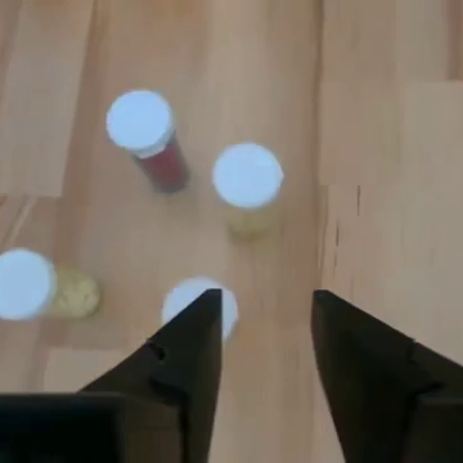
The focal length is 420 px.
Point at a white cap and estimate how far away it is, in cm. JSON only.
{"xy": [19, 278], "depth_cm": 15.7}
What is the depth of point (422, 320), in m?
0.204
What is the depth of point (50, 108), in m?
0.241
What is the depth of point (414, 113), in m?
0.228
